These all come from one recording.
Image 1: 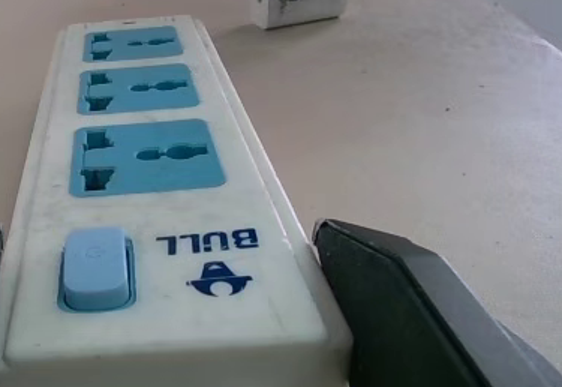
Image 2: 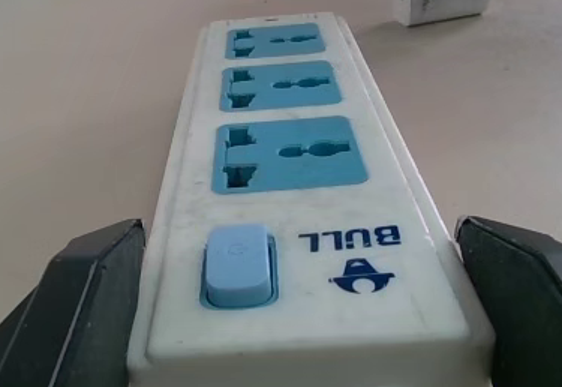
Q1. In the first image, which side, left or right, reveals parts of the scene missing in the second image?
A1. right

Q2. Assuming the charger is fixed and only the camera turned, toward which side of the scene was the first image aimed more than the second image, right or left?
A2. right

